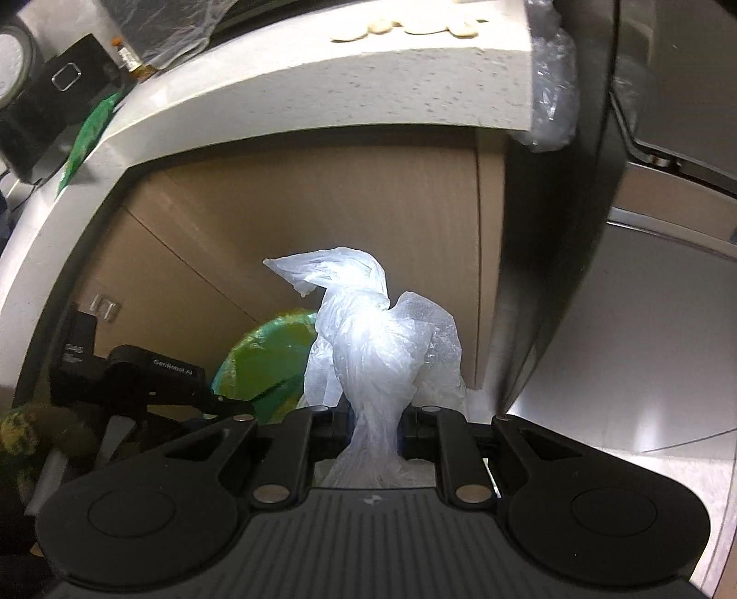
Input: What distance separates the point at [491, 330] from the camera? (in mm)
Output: It's about 434 mm away.
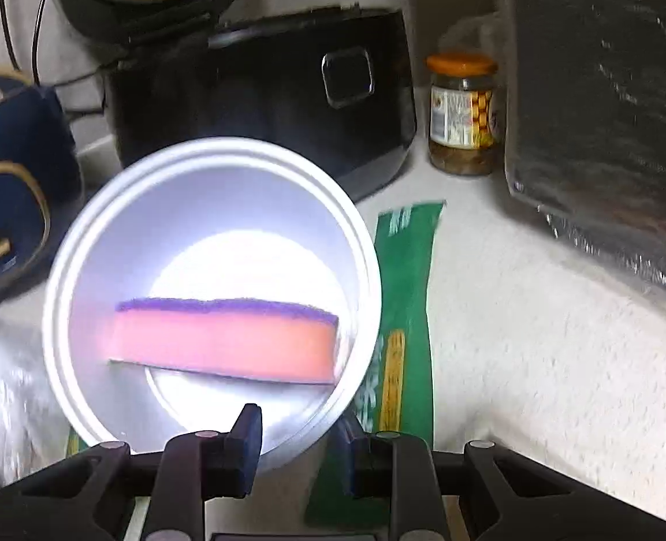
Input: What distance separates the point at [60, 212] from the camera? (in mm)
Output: It's about 346 mm away.
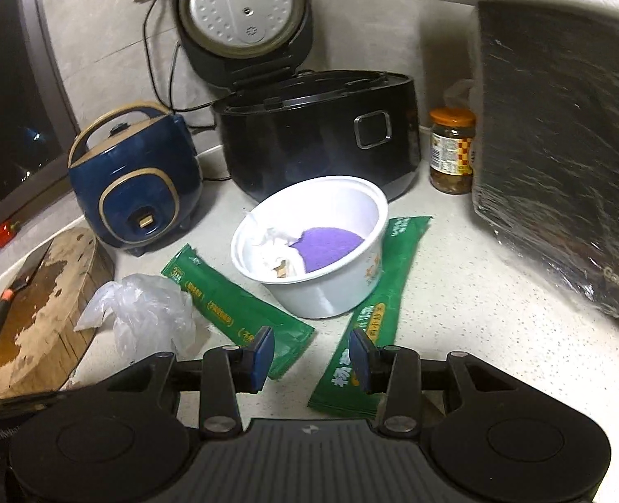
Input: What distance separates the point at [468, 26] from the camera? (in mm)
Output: It's about 318 mm away.
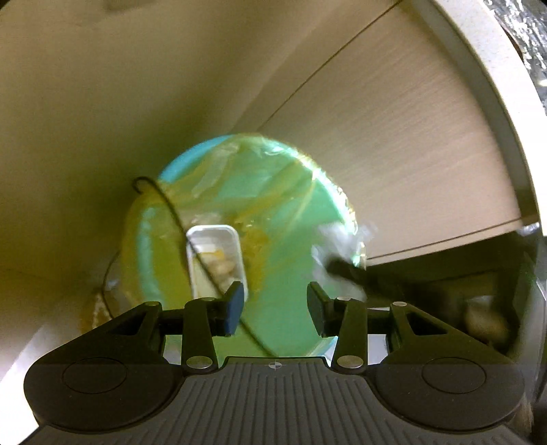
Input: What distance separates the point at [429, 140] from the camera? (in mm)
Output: It's about 286 mm away.
